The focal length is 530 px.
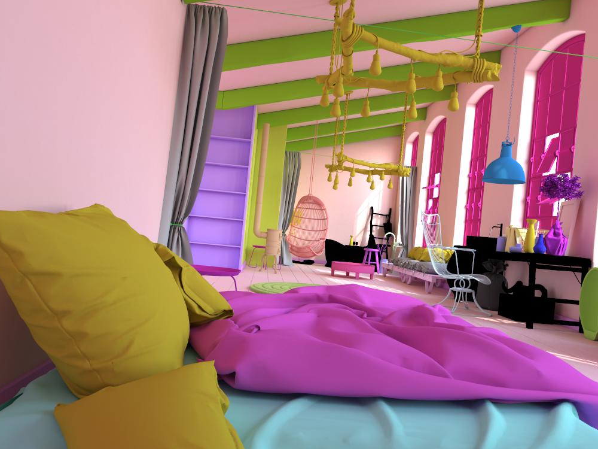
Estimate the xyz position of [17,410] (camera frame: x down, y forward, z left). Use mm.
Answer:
(530, 1512, 805)

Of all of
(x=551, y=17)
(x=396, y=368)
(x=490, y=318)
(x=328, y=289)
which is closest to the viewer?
(x=396, y=368)

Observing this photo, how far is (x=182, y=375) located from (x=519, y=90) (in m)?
7.85

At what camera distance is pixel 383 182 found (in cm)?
1498

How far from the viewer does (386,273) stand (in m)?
13.2

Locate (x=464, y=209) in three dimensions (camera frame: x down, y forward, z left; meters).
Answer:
(-0.29, 10.17, -3.17)

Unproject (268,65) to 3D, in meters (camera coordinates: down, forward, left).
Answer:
(-2.26, 7.58, 0.43)

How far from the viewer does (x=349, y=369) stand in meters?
1.76

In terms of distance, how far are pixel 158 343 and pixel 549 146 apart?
7176mm

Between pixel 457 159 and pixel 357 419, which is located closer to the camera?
pixel 357 419

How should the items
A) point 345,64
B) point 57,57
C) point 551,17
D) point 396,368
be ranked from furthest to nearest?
point 551,17 → point 345,64 → point 57,57 → point 396,368

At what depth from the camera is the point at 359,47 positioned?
21.7ft

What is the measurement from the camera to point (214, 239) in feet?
31.1

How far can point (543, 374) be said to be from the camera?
196 centimetres

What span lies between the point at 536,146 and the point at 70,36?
23.1 feet

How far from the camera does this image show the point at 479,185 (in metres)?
9.68

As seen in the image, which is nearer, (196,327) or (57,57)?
(57,57)

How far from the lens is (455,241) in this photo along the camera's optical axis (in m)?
10.2

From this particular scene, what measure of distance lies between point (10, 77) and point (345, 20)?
9.50ft

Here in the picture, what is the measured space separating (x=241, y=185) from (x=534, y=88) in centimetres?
500

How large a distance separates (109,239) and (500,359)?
4.80 feet

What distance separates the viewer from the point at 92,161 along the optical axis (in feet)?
8.86

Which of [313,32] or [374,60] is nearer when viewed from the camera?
[374,60]
